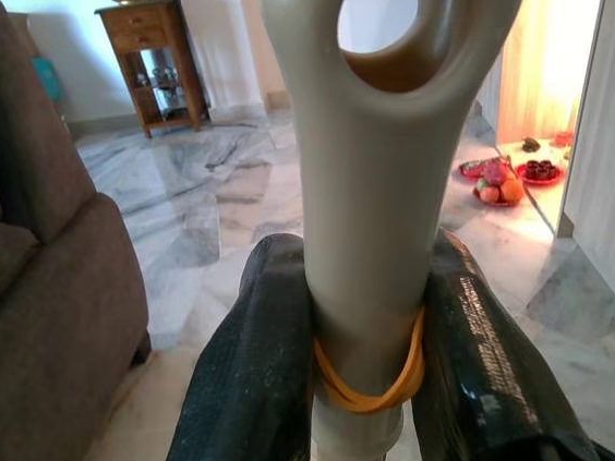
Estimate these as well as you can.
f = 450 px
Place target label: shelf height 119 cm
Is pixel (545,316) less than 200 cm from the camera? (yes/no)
Yes.

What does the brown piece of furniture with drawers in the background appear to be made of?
It appears to be made of wood.

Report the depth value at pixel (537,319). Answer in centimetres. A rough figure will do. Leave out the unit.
101

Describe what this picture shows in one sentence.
Two black gripper fingers hold a pale, tube-like object with an opening near its top and an orange band around it, in a room with a marble-look floor, a wooden cabinet and plates of fruit in the background.

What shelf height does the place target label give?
119 cm

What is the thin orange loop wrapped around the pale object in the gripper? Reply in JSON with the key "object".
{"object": "rubber band"}

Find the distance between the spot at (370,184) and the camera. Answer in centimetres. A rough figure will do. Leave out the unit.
6

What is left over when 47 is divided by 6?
The remainder is 5.

